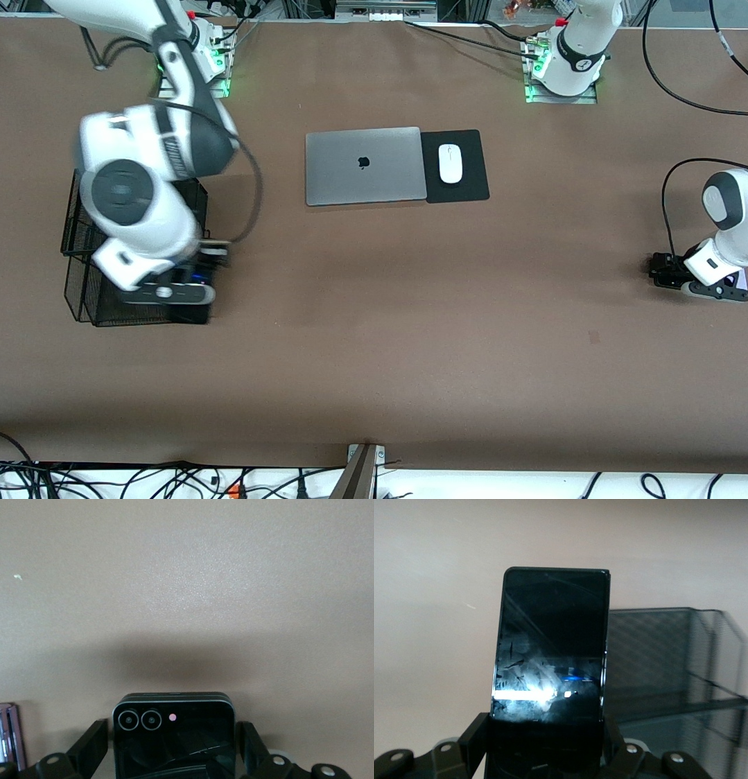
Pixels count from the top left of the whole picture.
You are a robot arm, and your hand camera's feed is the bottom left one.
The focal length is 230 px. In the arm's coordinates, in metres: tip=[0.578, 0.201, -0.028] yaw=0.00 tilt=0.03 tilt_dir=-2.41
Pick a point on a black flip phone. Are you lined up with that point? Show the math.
Black flip phone: pixel (174, 744)
Going straight down, the gripper lands at: (174, 727)
Offset right in the image: about 0.003 m
Offset up in the image: about 0.005 m (measured parallel to the ground, though from here the point appears below the landing spot)
Image right, in the arm's axes = (cos(yaw), sin(yaw)) = (cos(0.00), sin(0.00)) = (1.000, 0.000)
Image up, in the arm's axes = (-sin(yaw), cos(yaw)) = (0.000, 1.000)
Move = offset right * image right + offset up * image up = 0.003 * (1.000, 0.000) + 0.005 * (0.000, 1.000) = (0.003, 0.005) m
Target = tip + move = (0.578, 0.201) + (0.003, 0.005) = (0.581, 0.206) m
Length of the move = sqrt(0.003^2 + 0.005^2) = 0.006 m
Lined up (within 0.02 m)? 0.006 < 0.02, so yes
